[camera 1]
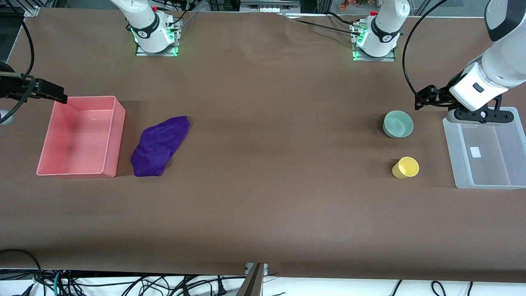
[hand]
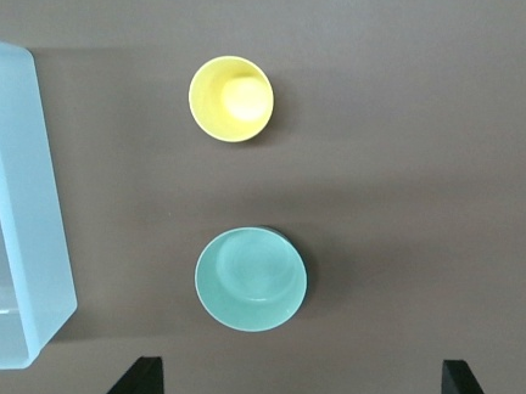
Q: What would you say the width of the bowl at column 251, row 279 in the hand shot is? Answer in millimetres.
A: 124 millimetres
